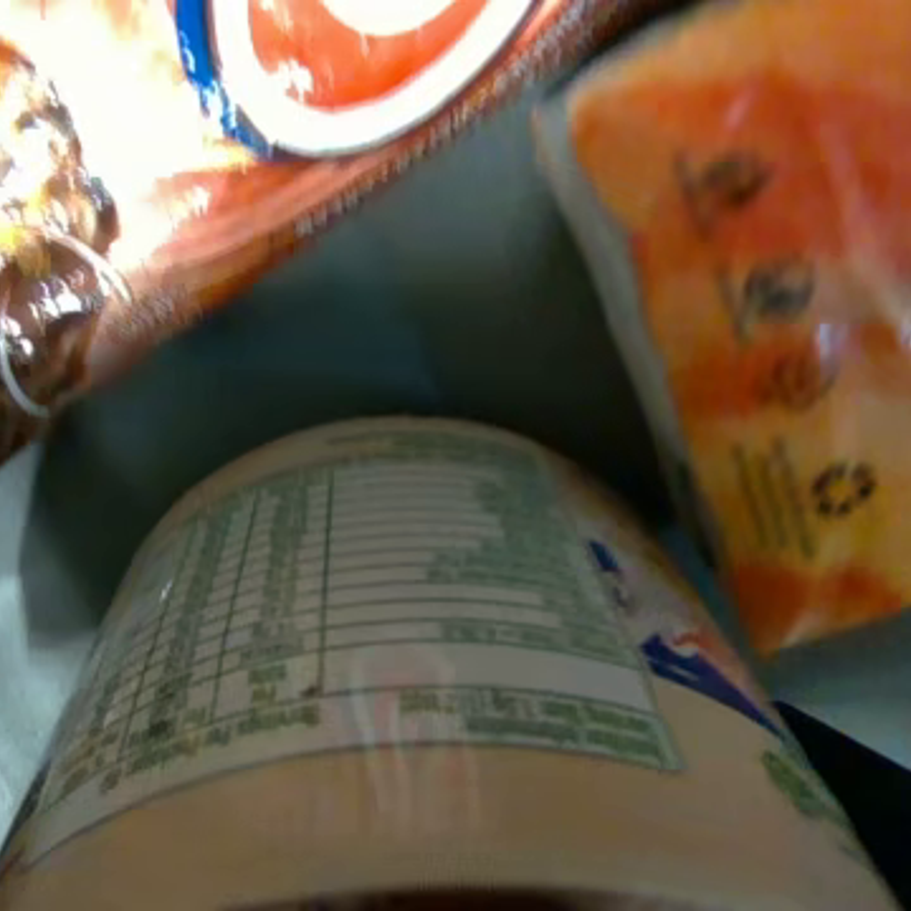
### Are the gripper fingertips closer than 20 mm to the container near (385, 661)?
No

